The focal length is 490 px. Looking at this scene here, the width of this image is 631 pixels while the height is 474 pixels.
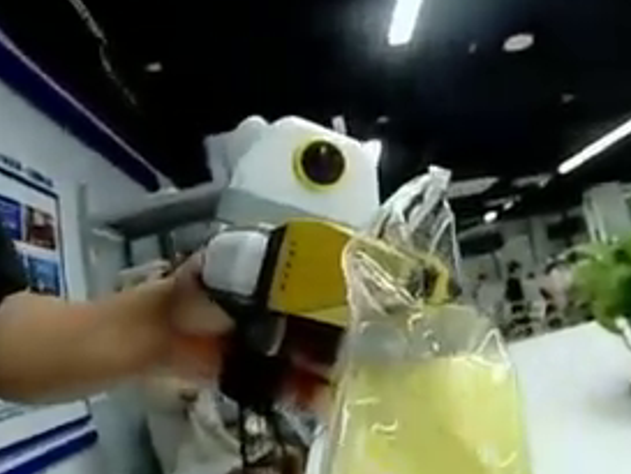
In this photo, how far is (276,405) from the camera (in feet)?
0.75

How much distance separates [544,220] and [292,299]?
17.360ft

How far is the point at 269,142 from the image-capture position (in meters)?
0.23

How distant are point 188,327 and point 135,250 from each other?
3215 mm

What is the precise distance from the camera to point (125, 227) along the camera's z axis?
2.85m

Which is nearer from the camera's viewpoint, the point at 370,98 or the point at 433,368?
the point at 433,368

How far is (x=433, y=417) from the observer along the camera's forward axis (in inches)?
2.94

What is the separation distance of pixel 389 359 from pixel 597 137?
212.40 inches

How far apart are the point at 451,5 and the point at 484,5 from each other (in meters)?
0.23

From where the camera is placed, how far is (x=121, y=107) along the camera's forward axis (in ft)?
10.88

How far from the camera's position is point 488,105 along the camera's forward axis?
4.14m

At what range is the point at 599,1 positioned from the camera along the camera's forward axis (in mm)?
2702

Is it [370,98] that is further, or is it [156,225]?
[370,98]

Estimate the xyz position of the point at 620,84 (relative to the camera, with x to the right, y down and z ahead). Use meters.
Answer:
(2.711, -1.512, 3.735)

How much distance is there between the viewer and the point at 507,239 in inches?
195.21

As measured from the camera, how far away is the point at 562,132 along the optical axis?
4644mm

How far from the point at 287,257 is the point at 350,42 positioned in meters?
3.35

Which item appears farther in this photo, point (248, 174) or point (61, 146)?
point (61, 146)

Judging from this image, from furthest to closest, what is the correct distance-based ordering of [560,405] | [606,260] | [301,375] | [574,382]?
[574,382] → [560,405] → [606,260] → [301,375]

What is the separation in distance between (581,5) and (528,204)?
2.58m

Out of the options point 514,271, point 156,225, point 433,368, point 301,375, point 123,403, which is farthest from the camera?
point 514,271

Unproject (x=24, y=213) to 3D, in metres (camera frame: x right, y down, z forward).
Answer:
(-1.431, -0.146, 2.069)

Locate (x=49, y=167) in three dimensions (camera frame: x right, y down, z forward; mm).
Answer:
(-1469, -398, 2368)
